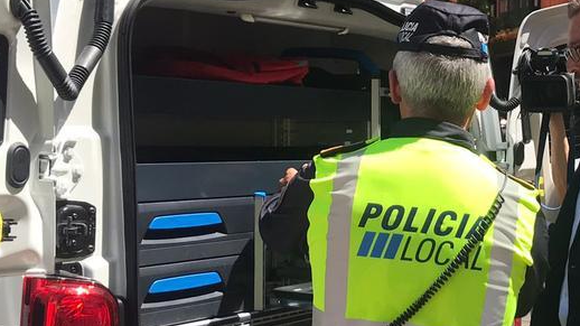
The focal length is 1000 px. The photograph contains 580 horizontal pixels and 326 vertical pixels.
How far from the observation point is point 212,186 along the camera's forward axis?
10.2 feet

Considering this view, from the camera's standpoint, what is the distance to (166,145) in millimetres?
3695

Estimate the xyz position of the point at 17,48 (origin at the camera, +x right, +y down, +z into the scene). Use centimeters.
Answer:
(-49, -21, 190)

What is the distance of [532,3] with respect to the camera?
31849 millimetres

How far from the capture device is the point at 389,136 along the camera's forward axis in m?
2.19

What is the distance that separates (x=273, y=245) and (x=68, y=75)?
62cm

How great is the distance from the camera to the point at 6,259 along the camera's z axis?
1.92 metres

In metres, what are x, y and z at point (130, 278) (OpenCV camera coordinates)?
(-0.33, 0.24, 2.16)

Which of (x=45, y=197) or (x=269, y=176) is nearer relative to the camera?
(x=45, y=197)

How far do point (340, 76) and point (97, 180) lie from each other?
1928 millimetres

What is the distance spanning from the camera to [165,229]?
2.95 meters

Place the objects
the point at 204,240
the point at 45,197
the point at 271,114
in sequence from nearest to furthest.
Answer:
the point at 45,197 < the point at 204,240 < the point at 271,114

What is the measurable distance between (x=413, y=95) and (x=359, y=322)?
0.51 meters

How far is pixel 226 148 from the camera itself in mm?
3758

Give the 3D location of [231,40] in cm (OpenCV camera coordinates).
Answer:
(-22, -46, 384)

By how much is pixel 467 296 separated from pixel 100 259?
76cm

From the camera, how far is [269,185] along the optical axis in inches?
130

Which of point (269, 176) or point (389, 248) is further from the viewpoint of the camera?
point (269, 176)

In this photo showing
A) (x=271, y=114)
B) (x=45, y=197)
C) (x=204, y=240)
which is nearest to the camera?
(x=45, y=197)

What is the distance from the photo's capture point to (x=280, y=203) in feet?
7.56

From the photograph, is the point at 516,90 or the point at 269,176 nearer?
the point at 269,176

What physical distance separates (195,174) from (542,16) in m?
1.72

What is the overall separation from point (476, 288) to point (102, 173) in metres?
0.82
